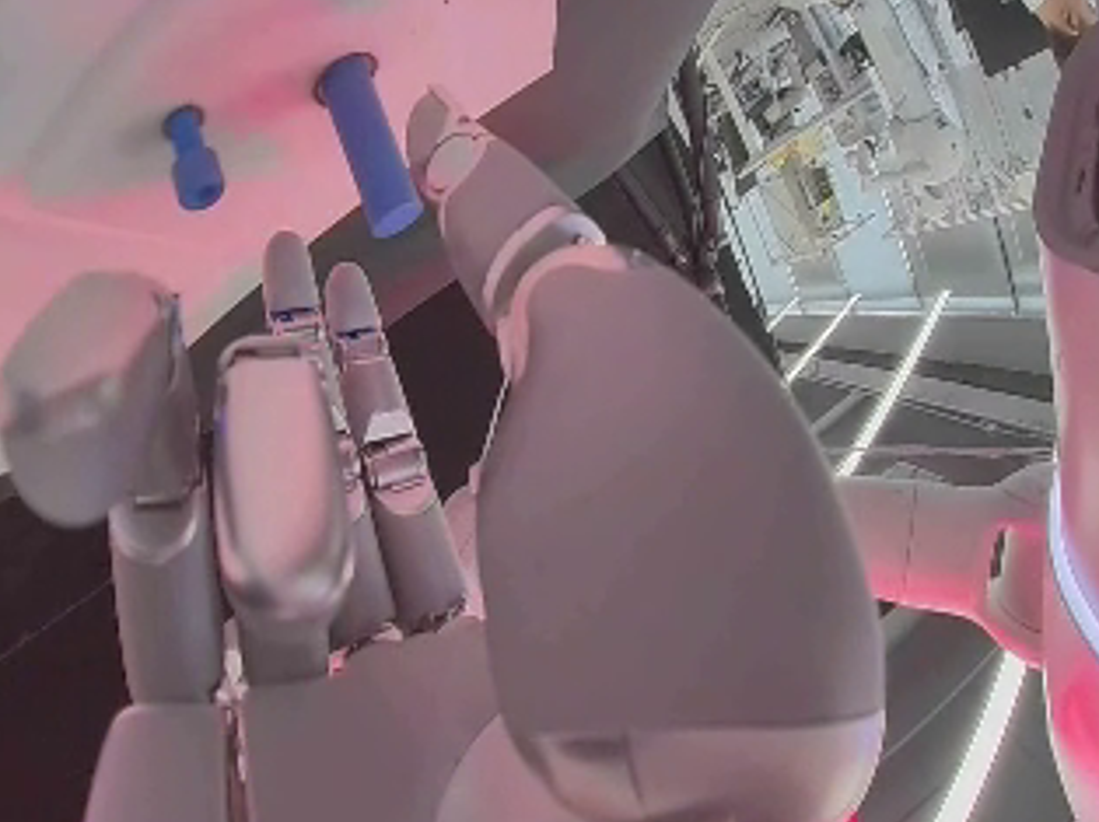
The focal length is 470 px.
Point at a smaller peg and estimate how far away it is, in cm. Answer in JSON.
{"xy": [190, 155], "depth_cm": 10.3}
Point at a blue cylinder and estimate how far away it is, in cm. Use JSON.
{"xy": [362, 141], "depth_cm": 13.2}
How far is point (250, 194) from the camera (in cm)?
16.6
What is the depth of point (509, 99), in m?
0.244
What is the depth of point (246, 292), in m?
0.253
